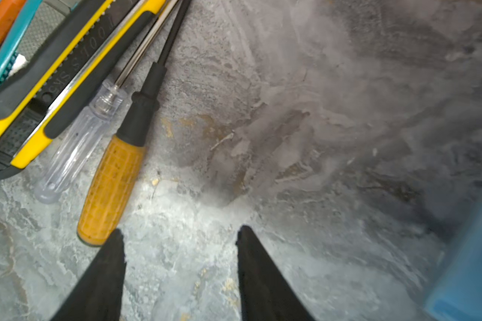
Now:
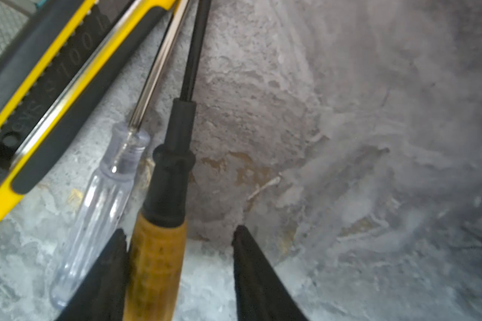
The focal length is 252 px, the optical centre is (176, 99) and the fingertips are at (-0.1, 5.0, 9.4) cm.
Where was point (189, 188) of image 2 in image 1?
[157, 130]
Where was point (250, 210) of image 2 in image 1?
[212, 158]
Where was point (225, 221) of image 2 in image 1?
[194, 166]
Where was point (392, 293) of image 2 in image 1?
[317, 224]
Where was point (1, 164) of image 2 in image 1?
[40, 112]
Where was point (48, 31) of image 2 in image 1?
[77, 24]
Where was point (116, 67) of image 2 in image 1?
[119, 51]
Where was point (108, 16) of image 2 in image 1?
[115, 17]
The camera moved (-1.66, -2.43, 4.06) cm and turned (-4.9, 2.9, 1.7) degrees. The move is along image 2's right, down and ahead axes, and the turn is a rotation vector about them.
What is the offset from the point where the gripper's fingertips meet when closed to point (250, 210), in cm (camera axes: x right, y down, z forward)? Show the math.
Match in image 1: (212, 158)
Lens distortion: small
Corrected for the turn = (212, 158) rotated by (4.9, -2.9, -1.7) degrees = (200, 135)
Shift in y = 135 - 210 = -75 px
Pixels from centre = 135 - 99 = 36 px
Depth = (focal length * move down - pixels from centre * move ahead) / shift = (252 * (-2.43) - 36 * 4.06) / (-75) = (-612.36 - 146.16) / (-75) = -758.52 / (-75) = 10.1 cm
Right of the camera ≈ 3.0 cm
Down from the camera ≈ 4.2 cm
Offset = (right, down, depth) - fingertips = (3.0, 4.2, 10.1) - (-0.1, 5.0, 9.4) = (3.1, -0.8, 0.7) cm
Is that point where the fingertips would close? maybe
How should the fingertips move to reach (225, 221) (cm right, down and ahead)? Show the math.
Match in image 1: (194, 166)
Lens distortion: small
Corrected for the turn = (194, 166) rotated by (4.9, -2.9, -1.7) degrees = (183, 143)
Shift in y = 143 - 221 = -78 px
Pixels from centre = 143 - 99 = 44 px
Depth = (focal length * move down - pixels from centre * move ahead) / shift = (252 * (-2.43) - 44 * 4.06) / (-78) = (-612.36 - 178.64) / (-78) = -791 / (-78) = 10.1 cm
Right of the camera ≈ 2.0 cm
Down from the camera ≈ 4.6 cm
Offset = (right, down, depth) - fingertips = (2.0, 4.6, 10.1) - (-0.1, 5.0, 9.4) = (2.1, -0.4, 0.7) cm
Is that point where the fingertips would close? maybe
